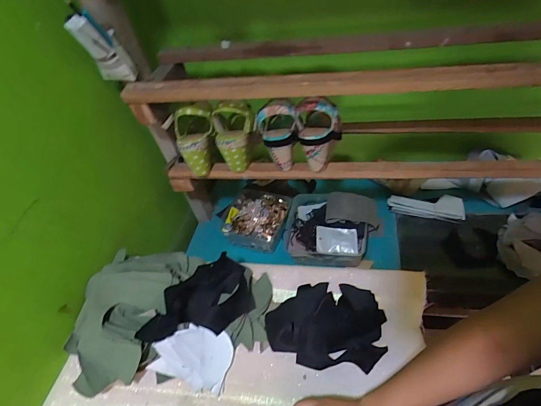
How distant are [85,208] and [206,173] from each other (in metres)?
0.24

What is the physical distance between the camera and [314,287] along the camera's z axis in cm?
61.0

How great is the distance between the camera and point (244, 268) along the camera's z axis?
64.7cm

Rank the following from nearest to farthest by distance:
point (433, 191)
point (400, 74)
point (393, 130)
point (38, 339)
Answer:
point (400, 74) < point (38, 339) < point (393, 130) < point (433, 191)

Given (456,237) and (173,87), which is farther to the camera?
(456,237)

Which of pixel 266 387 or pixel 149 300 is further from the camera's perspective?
pixel 149 300

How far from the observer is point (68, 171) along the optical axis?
65.6cm

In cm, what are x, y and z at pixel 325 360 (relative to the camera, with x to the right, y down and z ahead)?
(9.1, 25.7, 52.5)

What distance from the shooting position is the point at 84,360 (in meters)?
0.58

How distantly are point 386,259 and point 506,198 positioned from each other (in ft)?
1.24

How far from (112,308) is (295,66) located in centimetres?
69.6

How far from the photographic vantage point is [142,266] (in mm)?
627

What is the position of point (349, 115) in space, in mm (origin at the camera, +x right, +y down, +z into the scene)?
(229, -253, 924)

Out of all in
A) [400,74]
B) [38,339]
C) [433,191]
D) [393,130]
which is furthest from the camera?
[433,191]

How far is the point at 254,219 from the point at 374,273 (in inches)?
14.06

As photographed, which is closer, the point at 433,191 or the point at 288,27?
the point at 288,27

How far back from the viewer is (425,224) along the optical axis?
0.83 meters

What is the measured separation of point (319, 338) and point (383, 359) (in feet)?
0.35

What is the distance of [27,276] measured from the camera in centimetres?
57.2

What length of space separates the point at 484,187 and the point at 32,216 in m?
1.03

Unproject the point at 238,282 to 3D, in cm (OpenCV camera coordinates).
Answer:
(-5.8, 15.0, 62.4)

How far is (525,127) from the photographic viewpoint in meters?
0.69

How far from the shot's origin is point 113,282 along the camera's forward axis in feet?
2.01
